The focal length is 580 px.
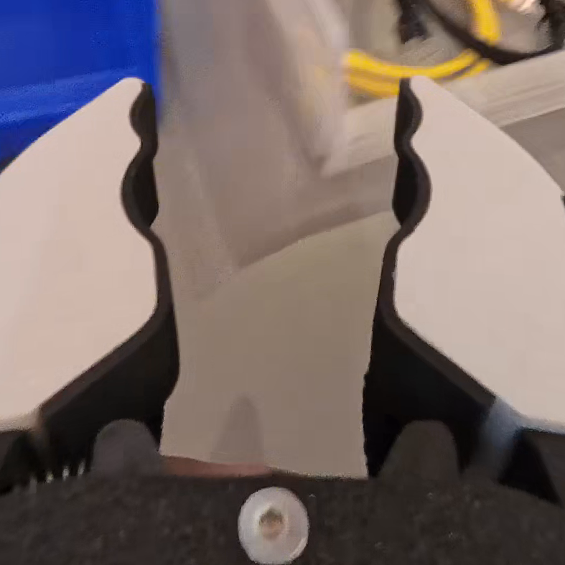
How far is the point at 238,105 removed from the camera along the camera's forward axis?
27.0 centimetres

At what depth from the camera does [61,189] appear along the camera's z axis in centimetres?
9.0

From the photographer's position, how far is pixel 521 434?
0.067 metres

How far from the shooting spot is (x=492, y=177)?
0.093m

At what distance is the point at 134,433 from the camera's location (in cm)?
6.5

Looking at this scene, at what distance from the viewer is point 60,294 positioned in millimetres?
78
